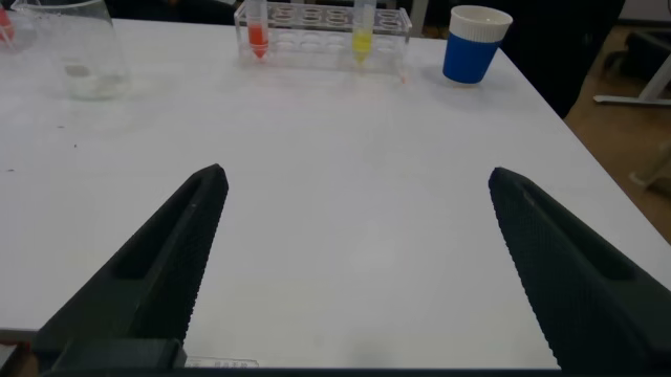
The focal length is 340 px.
The spot at [470, 304] and the yellow test tube seen at [364, 31]: which of them is farther from the lens? Format: JSON
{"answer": "yellow test tube seen at [364, 31]"}
distance from camera to the spot at [368, 17]? Answer in inches. Format: JSON
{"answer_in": 17.7}
Distance from camera: which is greater, the spot at [160, 65] or the spot at [513, 267]? Format: JSON
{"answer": "spot at [160, 65]"}
Between the yellow test tube seen at [364, 31] and the spot at [368, 17], how far is it? Answer in inches. Format: JSON
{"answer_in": 0.7}
Could you estimate how far the spot at [315, 145] is from the camera? Answer in inches. Format: JSON
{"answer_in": 14.6}
Measure the spot at [470, 304] to the spot at [73, 30], straight line. Answer in inches. Format: JSON
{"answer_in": 18.6}
Estimate depth: the spot at [64, 61]. Answer in inches. Format: JSON
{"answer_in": 14.9}
